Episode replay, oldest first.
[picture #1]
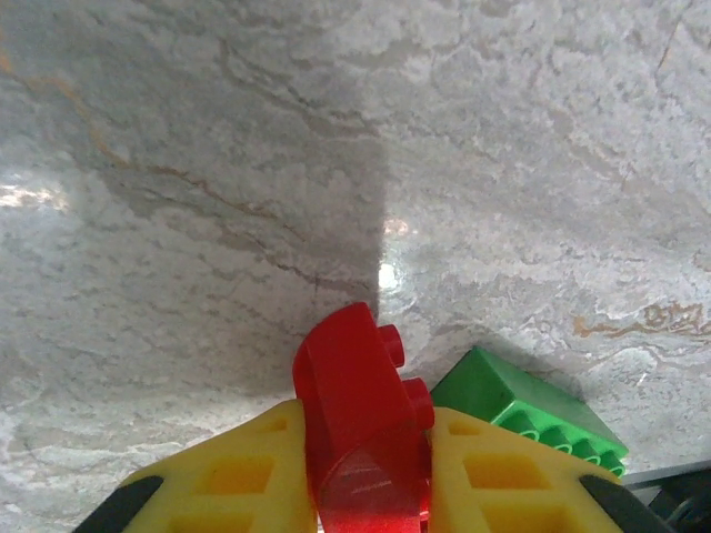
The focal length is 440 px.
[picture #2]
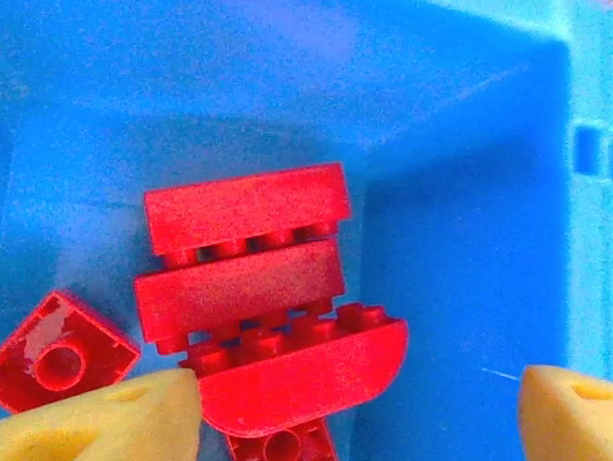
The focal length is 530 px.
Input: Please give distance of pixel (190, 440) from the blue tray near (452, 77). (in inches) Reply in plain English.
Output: Straight line: 4.2 in.
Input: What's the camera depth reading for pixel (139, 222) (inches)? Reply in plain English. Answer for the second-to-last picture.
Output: Maybe 2.9 in.
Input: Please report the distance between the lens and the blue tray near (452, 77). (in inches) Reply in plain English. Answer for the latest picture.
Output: It's 5.4 in away.
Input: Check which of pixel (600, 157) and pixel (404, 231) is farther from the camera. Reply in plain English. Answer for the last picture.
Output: Probably pixel (404, 231).
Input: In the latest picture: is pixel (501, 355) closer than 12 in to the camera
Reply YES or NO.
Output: YES.
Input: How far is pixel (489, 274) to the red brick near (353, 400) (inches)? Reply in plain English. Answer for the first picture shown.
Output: About 1.8 in.
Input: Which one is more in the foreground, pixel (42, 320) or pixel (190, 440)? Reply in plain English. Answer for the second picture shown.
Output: Pixel (190, 440) is closer to the camera.
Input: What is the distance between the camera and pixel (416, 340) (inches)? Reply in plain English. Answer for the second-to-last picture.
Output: Depth: 4.2 in.
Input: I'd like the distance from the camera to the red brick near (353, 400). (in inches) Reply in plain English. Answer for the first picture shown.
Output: Somewhere near 3.1 in.
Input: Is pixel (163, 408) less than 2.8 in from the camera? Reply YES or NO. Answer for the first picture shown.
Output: NO.
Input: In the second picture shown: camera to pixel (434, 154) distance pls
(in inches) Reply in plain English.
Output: Roughly 6.4 in from the viewpoint.
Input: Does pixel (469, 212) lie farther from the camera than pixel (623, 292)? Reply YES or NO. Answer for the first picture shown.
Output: NO.
